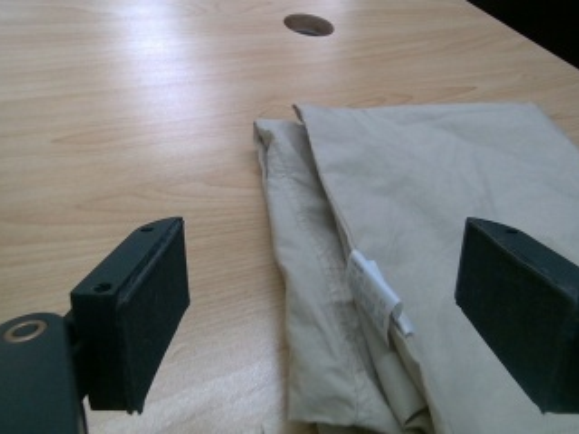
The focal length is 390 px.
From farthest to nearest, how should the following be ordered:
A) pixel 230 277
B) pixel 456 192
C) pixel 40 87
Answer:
pixel 40 87 > pixel 456 192 > pixel 230 277

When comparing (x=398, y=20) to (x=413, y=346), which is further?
(x=398, y=20)

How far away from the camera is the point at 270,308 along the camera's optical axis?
172mm

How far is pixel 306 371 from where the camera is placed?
0.13 metres

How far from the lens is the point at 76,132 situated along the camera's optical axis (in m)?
0.23

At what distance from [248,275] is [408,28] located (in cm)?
35.5

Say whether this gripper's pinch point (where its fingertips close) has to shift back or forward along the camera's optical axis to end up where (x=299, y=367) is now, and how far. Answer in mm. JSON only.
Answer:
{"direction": "forward", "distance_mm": 23}

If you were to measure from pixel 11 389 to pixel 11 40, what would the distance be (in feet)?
1.07

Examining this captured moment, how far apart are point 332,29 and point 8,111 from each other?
283 millimetres

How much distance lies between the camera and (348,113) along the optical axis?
0.744 feet

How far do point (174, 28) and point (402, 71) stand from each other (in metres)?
0.20

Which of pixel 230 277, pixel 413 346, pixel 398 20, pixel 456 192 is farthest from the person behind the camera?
pixel 398 20

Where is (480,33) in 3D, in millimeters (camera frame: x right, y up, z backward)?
(211, 203, -431)

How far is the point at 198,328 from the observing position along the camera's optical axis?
161mm

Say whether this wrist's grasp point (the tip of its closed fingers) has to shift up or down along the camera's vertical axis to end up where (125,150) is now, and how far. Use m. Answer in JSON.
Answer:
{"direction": "up", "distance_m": 0.046}

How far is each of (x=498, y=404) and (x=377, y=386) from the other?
46 millimetres

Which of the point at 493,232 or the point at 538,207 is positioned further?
the point at 538,207

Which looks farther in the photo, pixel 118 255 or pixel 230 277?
pixel 230 277

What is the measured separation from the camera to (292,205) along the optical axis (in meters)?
0.20

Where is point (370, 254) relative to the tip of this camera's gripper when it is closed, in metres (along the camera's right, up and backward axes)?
(0.023, -0.008, -0.047)

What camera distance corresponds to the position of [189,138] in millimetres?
241

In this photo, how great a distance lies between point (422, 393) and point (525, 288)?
76mm

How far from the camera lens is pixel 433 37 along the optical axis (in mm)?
405

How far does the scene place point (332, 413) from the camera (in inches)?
5.01

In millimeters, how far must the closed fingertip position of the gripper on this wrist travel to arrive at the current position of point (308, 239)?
64

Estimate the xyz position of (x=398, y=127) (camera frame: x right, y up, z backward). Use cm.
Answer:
(6.5, 5.3, -23.3)

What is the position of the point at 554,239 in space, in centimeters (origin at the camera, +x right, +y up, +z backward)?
(12.7, -1.1, -18.7)
